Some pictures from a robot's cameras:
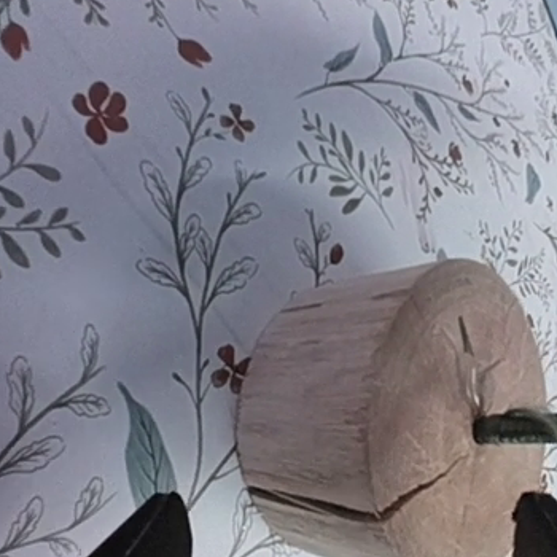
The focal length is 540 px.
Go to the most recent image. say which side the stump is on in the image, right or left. right
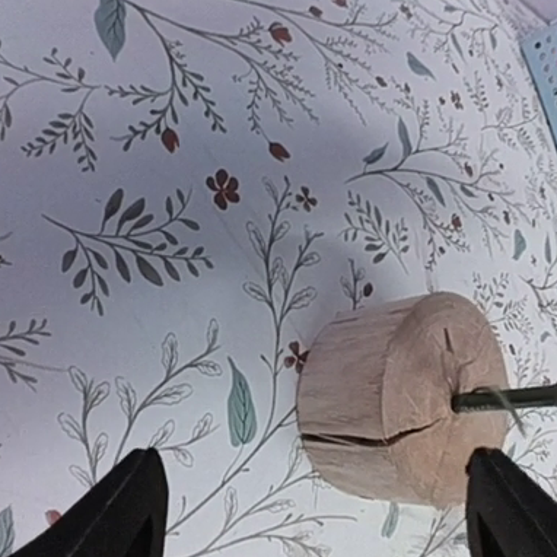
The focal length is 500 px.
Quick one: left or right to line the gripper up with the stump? right
